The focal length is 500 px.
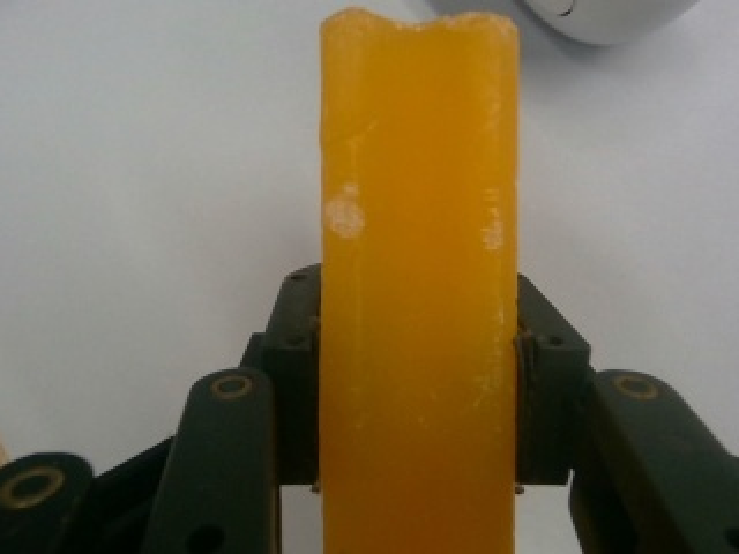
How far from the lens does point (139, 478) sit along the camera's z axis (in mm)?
65

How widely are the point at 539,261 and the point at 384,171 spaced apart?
5.62 inches

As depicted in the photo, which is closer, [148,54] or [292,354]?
[292,354]

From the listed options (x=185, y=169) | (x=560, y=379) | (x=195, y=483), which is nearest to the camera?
(x=195, y=483)

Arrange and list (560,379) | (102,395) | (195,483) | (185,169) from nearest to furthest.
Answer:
(195,483), (560,379), (102,395), (185,169)

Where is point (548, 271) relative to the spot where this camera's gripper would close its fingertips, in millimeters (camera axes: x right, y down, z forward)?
(65, -9, 90)

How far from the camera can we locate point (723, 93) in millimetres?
226

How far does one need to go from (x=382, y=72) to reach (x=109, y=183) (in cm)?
16.6

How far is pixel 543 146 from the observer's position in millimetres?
215

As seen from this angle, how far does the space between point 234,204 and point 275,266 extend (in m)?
0.032

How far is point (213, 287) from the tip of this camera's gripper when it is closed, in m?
0.107

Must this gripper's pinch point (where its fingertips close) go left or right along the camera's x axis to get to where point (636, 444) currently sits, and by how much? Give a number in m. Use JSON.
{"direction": "right", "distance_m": 0.024}

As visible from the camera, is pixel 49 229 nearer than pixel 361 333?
No

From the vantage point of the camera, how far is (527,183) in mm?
211

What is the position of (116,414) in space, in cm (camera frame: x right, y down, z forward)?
(-9.4, 5.1, 18.3)

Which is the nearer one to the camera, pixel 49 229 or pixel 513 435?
pixel 513 435

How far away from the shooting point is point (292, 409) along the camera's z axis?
78 mm

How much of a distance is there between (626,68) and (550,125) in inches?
1.88

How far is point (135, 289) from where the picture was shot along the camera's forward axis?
0.194 meters

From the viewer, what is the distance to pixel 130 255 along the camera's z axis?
0.645 feet

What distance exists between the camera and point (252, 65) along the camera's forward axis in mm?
218

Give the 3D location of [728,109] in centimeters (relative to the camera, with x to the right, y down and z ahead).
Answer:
(15.9, -7.4, 22.4)

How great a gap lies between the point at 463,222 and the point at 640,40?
8.37 inches

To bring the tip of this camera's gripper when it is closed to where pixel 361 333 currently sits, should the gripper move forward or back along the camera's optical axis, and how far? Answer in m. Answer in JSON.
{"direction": "back", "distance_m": 0.034}

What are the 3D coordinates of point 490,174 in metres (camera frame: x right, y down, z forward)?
(0.019, -0.016, 0.077)

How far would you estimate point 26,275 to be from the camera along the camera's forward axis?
0.631 ft
